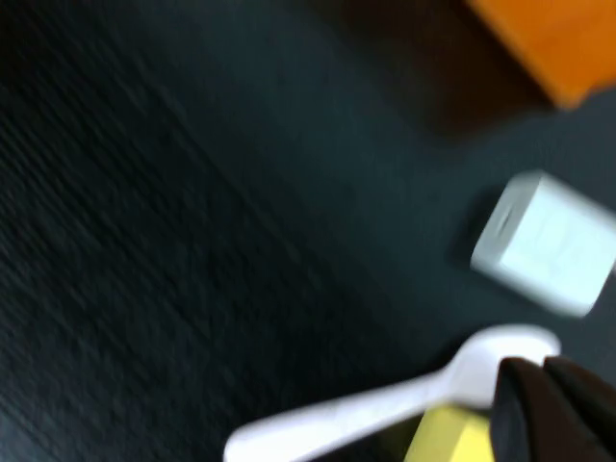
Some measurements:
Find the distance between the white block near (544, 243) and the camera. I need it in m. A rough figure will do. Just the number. 0.27
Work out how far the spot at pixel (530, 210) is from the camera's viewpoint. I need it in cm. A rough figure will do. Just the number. 27
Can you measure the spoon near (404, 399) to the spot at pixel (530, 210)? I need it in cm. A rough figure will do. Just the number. 10
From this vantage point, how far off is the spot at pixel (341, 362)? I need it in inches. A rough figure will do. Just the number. 11
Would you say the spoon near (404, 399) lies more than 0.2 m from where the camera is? yes
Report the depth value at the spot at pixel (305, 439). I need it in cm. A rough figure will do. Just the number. 26
